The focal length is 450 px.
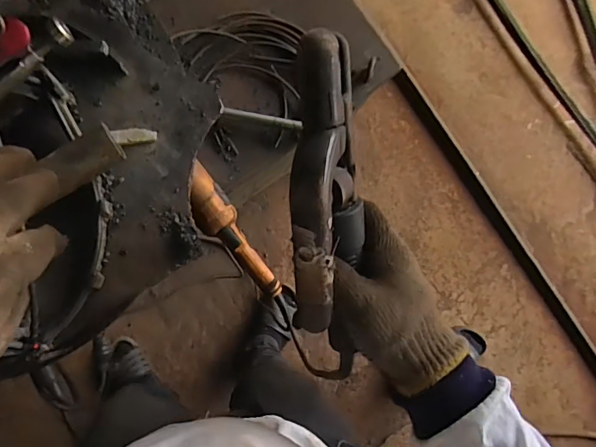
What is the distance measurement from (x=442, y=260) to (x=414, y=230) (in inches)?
4.53

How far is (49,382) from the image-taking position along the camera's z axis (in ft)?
2.528

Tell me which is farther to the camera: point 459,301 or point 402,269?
point 459,301

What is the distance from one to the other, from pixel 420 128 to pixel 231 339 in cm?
76.1

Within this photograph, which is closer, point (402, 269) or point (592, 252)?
point (402, 269)

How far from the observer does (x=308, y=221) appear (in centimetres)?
27.6

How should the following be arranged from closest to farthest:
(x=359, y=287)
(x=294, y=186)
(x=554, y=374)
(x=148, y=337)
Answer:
(x=294, y=186) → (x=359, y=287) → (x=148, y=337) → (x=554, y=374)

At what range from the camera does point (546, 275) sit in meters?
1.257

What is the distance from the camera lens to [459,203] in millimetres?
1248

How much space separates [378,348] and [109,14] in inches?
13.99

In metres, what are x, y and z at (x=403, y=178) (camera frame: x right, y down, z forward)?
(0.279, -0.119, 1.238)

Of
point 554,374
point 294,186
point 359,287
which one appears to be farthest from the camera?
point 554,374

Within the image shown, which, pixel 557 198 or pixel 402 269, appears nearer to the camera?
pixel 402 269

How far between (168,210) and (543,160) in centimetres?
120.0

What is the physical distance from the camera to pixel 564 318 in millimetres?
1258

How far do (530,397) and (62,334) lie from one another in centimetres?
128.1

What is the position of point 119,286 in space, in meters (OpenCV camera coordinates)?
(-0.154, 0.054, 0.369)

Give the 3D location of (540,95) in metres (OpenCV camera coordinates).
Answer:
(0.657, -0.347, 1.291)

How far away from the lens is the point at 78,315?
14.17 inches

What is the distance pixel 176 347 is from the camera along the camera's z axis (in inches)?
45.64

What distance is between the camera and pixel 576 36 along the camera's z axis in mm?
1315

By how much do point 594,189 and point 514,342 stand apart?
18.75 inches

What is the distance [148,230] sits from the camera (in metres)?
0.378
